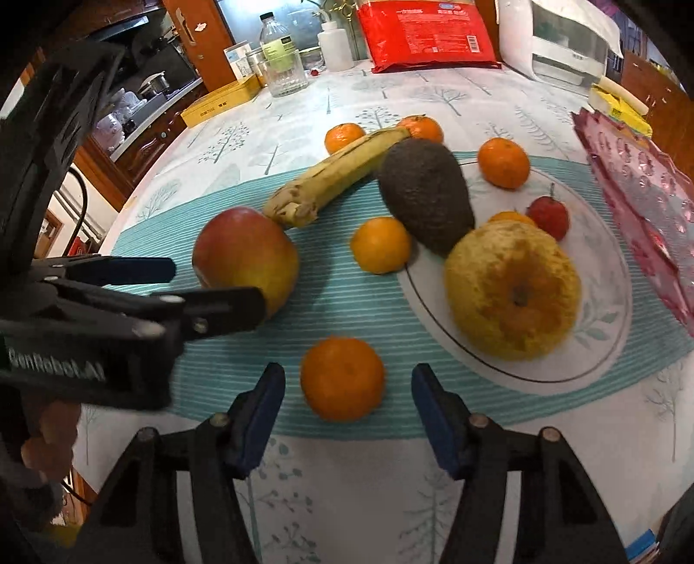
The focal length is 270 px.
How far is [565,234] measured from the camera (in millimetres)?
135

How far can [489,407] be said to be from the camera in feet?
0.379

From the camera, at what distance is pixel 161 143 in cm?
104.4

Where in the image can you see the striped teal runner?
(373, 304)

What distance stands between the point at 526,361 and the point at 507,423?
36 millimetres

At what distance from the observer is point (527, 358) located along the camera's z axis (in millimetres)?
97

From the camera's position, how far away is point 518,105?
0.250m

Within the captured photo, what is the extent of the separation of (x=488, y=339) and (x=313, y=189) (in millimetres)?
139

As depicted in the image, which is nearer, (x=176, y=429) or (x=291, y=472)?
(x=291, y=472)

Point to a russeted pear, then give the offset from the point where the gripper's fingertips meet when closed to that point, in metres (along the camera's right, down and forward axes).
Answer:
[512, 291], offset (0.064, -0.039, -0.038)

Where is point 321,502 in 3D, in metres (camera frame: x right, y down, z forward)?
(-0.014, 0.108, 0.109)

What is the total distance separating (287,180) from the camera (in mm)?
232

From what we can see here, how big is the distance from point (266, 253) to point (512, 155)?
7.42 inches

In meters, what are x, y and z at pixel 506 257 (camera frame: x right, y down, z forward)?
(0.062, -0.016, 0.090)

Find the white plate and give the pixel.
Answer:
(607, 313)

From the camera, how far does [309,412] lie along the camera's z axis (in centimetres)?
13.4

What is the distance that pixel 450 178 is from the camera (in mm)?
129

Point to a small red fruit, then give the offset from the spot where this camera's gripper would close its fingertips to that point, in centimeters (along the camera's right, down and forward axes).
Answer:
(549,215), offset (13.3, -9.2, 0.3)

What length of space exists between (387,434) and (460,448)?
0.062 metres

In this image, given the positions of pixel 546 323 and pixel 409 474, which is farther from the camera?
pixel 409 474
